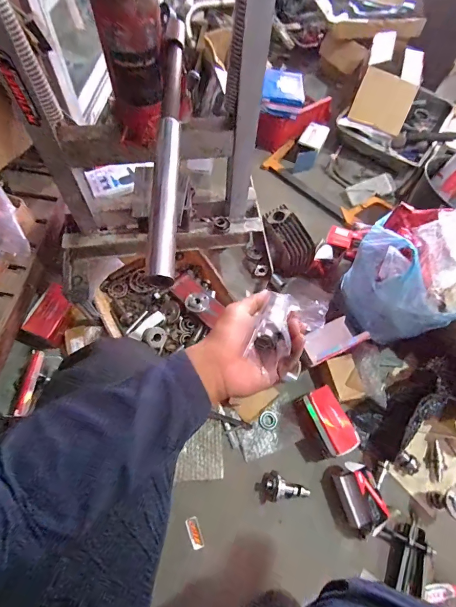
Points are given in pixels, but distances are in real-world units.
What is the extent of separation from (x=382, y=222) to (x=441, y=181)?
0.273 m

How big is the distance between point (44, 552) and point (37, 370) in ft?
1.461

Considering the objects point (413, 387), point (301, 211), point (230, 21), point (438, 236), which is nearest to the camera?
point (438, 236)

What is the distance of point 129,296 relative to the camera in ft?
2.823

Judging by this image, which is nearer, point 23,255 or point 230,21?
point 23,255

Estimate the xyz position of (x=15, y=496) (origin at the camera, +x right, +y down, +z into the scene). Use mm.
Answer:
(-180, 164, 290)

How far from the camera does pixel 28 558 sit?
27.7 centimetres

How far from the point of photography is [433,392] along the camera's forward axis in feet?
2.266

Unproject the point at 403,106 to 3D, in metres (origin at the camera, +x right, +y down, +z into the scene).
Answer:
(0.515, -0.578, 1.004)

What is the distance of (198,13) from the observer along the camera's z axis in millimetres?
1222

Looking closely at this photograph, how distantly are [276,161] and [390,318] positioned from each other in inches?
25.94

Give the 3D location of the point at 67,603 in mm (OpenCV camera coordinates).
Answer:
(-135, 253, 288)

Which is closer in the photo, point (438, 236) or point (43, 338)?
point (438, 236)

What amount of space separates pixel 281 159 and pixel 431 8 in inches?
28.39

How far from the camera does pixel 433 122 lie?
3.749 feet

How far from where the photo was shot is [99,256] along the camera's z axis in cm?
73.0

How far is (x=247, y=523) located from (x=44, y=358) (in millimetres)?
513

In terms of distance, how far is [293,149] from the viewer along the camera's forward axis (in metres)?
1.075

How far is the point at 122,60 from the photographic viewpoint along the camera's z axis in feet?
1.351

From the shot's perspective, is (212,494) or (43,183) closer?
(212,494)

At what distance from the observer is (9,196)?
70.0cm

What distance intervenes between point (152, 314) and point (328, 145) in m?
0.833

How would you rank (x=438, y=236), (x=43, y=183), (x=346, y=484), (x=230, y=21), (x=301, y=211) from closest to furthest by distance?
(x=438, y=236)
(x=346, y=484)
(x=43, y=183)
(x=301, y=211)
(x=230, y=21)
